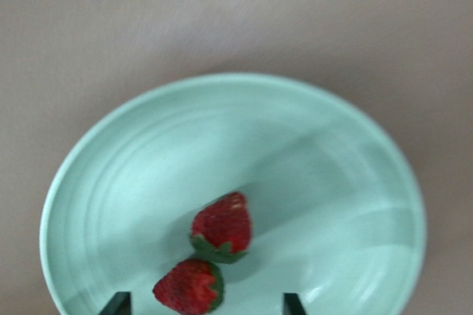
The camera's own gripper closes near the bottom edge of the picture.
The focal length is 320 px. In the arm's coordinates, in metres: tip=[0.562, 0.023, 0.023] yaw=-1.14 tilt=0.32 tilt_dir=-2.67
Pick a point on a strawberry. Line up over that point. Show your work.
Strawberry: pixel (191, 289)
Going straight down, the gripper lands at: (207, 300)
Error right in the picture ≈ -0.008 m
Error up in the picture ≈ 0.006 m
Picture right, in the arm's axes = (cos(yaw), sin(yaw)) = (cos(-1.14), sin(-1.14)) = (0.418, -0.909)
Picture up, in the arm's axes = (-sin(yaw), cos(yaw)) = (0.909, 0.418)
Move = error right * picture right + error up * picture up = -0.008 * (0.418, -0.909) + 0.006 * (0.909, 0.418) = (0.002, 0.010) m
Goal = tip + move = (0.562, 0.023) + (0.002, 0.010) = (0.564, 0.033) m
Distance to move = sqrt(0.002^2 + 0.010^2) = 0.010 m
Lined up to begin with (within 0.02 m)? 0.010 < 0.02, so yes
